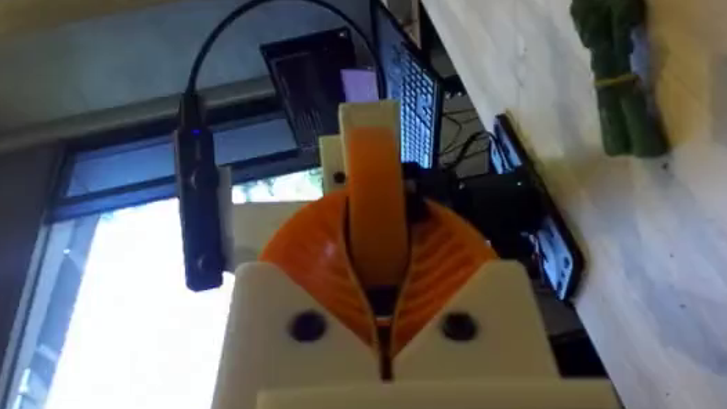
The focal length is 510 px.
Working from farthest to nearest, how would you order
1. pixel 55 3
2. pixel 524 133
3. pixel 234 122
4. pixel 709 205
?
1. pixel 234 122
2. pixel 55 3
3. pixel 524 133
4. pixel 709 205

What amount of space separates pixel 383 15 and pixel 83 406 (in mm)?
2543

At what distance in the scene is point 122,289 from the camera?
285.8 centimetres

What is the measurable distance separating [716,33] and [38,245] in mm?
3182

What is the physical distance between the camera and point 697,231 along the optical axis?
26.6 centimetres

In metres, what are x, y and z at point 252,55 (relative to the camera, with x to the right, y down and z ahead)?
(-0.630, -0.844, 2.863)

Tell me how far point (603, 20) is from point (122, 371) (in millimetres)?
2939

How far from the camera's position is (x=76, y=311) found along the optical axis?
2.79 metres

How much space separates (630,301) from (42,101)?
10.536ft

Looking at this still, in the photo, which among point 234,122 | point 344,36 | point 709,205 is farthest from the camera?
point 234,122

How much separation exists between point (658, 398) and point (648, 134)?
0.622ft

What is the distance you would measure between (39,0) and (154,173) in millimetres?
1076

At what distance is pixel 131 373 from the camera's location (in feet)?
8.76

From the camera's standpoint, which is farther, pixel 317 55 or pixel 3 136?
pixel 3 136

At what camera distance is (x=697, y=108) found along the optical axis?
247 millimetres

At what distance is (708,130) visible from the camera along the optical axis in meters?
0.24

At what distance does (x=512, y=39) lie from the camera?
479 millimetres

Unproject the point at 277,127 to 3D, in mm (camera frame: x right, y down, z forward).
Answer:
(-539, -481, 3165)

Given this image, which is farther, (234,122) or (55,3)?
(234,122)

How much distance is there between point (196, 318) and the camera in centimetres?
280.7

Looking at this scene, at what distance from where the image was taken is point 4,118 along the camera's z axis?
2.86m

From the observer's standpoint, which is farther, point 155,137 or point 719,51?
point 155,137

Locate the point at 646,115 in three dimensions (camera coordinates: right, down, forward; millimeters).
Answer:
(157, -50, 276)
